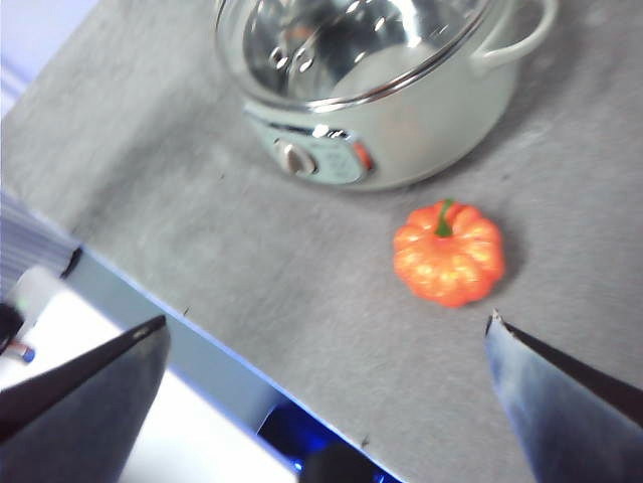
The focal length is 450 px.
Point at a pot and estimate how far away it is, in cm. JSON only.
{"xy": [369, 95], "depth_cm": 30.3}
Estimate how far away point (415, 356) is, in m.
0.358
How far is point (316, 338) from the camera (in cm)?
39.4
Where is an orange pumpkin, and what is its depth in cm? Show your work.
Pixel: (449, 261)
Opposite edges: (407, 220), (491, 287)
Size in pixels = √((491 - 407)² + (287 - 220)²) = 107 px
Physical size ≈ 8.1 cm
Depth = focal length × physical size / size in pixels = 450 × 8.1 / 107 = 34.1 cm
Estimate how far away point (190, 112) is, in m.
0.583
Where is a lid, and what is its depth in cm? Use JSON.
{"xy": [313, 54], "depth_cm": 48.4}
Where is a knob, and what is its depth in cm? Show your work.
Pixel: (295, 161)
Opposite edges: (275, 149), (315, 171)
Size in pixels = √((315 - 275)² + (171 - 149)²) = 46 px
Physical size ≈ 3.7 cm
Depth = focal length × physical size / size in pixels = 450 × 3.7 / 46 = 36.2 cm
